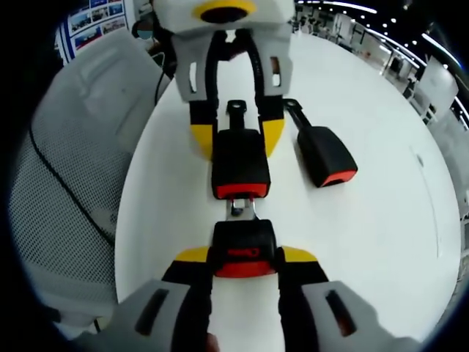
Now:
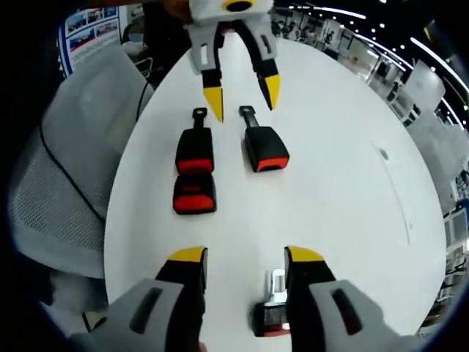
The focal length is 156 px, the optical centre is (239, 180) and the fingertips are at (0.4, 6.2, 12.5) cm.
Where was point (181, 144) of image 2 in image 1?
[218, 156]
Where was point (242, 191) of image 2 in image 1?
[305, 213]
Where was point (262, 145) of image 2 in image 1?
[328, 154]
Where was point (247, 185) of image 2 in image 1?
[309, 203]
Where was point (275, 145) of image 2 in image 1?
[343, 155]
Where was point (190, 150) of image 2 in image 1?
[233, 168]
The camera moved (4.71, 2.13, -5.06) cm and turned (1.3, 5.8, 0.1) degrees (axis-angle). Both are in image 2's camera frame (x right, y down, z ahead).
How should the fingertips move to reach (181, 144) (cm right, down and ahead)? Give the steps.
Same point in image 1: (218, 156)
Lens distortion: too large to triangulate
Depth by eye ~ 18.5 cm
Right of the camera ~ -7.4 cm
Down from the camera ~ -4.5 cm
Offset = (right, down, depth) - fingertips = (-7.4, -4.5, 18.5) - (0.4, 6.2, 12.5) = (-7.8, -10.7, 6.0) cm
Would the fingertips close on that exact spot? no
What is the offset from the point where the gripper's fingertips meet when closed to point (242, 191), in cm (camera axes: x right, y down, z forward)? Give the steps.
Same point in image 1: (305, 213)
Lens distortion: too large to triangulate
Depth by eye ~ 19.8 cm
Right of the camera = (x - centre x) * depth / focal length = (242 - 239) * 19.8 / 156 = 0.4 cm
Down from the camera = (y - centre y) * depth / focal length = (191 - 180) * 19.8 / 156 = 1.4 cm
Offset = (right, down, depth) - fingertips = (0.4, 1.4, 19.8) - (0.4, 6.2, 12.5) = (0.0, -4.8, 7.3) cm
Would the fingertips close on that exact spot? no
